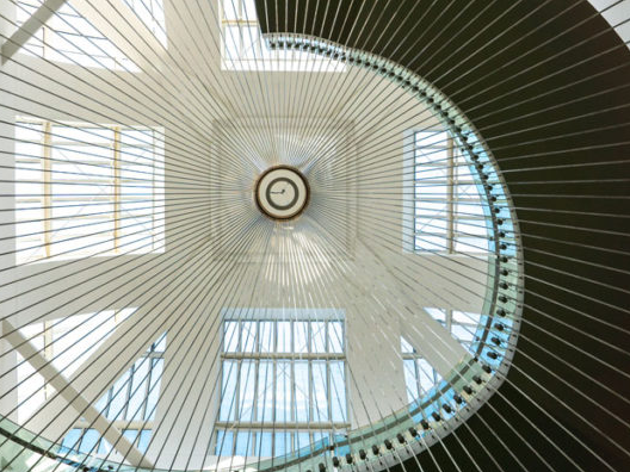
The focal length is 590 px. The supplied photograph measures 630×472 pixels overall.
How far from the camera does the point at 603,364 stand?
299cm

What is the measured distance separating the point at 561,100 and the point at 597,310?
1.05 m

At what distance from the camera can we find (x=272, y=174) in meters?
4.42

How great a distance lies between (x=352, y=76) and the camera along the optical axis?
6.42m

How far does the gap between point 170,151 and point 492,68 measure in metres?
3.78

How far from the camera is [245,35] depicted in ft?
25.0

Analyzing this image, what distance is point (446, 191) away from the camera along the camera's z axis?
7.53 m

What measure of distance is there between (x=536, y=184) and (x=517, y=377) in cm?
98

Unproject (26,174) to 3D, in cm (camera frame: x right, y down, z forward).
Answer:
(-362, -78, 727)

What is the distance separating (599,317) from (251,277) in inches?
124

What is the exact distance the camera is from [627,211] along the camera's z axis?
2975 millimetres

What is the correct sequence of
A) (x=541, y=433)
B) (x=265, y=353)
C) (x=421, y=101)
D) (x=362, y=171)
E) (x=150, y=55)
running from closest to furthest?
(x=541, y=433) < (x=421, y=101) < (x=362, y=171) < (x=265, y=353) < (x=150, y=55)

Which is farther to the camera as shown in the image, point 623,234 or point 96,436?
point 96,436

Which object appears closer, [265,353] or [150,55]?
[265,353]

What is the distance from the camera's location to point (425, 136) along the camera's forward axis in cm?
632

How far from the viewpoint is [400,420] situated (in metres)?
3.35

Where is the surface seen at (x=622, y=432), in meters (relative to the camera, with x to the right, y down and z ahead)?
(1.51, 0.96, 3.08)

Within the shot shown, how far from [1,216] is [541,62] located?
5.77 meters

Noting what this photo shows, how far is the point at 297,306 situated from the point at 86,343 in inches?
191

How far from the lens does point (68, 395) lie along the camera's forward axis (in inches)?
270

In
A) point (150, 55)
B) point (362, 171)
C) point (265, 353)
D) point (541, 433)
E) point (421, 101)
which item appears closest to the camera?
point (541, 433)

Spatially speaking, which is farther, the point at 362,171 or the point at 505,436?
the point at 362,171

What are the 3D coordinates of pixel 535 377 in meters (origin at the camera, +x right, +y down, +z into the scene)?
(1.10, 0.70, 3.09)
